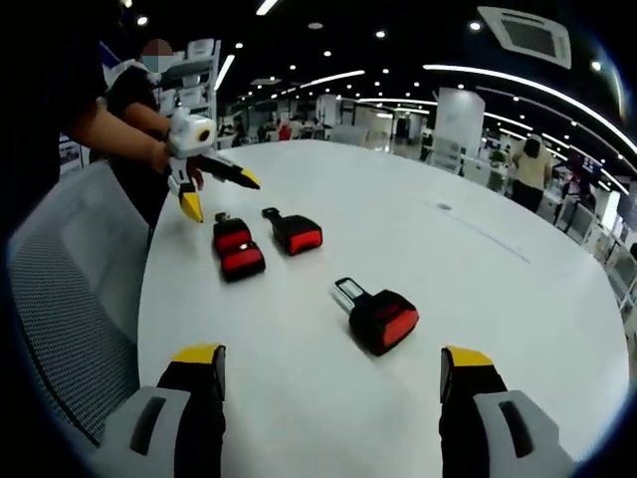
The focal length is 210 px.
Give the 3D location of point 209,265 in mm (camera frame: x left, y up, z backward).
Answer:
(155, -25, -251)

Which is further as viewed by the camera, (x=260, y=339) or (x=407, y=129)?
(x=407, y=129)

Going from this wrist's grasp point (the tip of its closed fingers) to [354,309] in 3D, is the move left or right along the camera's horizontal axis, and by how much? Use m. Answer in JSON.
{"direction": "right", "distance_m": 0.022}

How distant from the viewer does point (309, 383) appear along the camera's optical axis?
0.14 meters

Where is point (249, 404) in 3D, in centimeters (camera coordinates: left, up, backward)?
(5.7, -11.8, -11.7)

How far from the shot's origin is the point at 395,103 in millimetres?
5114

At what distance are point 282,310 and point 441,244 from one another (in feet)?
0.89

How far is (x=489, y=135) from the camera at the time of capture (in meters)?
3.74

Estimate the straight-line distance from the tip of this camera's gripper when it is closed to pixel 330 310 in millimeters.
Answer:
78

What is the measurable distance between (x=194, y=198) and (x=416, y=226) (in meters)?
0.37

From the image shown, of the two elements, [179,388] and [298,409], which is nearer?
[179,388]

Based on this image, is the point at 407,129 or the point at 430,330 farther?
the point at 407,129

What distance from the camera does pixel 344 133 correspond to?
1573 millimetres

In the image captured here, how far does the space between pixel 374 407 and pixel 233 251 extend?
0.21 m

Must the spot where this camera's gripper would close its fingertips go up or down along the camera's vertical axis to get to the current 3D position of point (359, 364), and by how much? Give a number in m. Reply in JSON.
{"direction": "down", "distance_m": 0.036}

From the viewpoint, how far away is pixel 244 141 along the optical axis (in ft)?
15.75

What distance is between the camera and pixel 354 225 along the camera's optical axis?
1.162 ft

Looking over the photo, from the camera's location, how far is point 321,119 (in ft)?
17.70

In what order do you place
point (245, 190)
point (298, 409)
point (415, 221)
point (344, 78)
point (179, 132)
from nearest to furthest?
point (298, 409), point (179, 132), point (415, 221), point (245, 190), point (344, 78)

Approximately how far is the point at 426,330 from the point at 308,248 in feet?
0.58

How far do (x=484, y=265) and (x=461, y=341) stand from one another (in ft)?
0.56

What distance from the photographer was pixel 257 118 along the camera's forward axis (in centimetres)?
518.5

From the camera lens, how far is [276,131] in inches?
199.14

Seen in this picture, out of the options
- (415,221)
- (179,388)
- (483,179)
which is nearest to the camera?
(179,388)

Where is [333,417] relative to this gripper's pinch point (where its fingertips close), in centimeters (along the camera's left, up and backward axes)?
(-0.2, -6.1, 1.1)

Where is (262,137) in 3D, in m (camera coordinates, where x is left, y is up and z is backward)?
(1.723, 2.951, -5.032)

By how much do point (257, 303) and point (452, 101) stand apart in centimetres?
607.1
